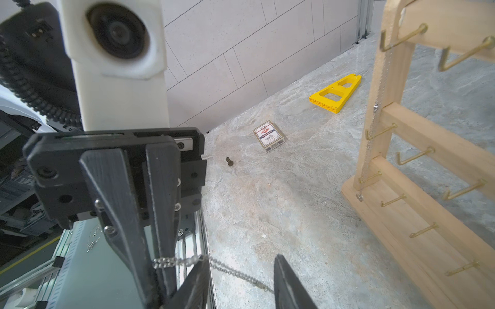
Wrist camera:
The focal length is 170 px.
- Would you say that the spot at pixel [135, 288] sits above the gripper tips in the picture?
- No
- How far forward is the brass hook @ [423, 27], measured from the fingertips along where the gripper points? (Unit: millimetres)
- Roughly 90 millimetres
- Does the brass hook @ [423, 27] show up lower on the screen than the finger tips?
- No
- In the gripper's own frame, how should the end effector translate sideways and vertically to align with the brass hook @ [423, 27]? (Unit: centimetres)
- 13.0 centimetres to the right / 11.4 centimetres up
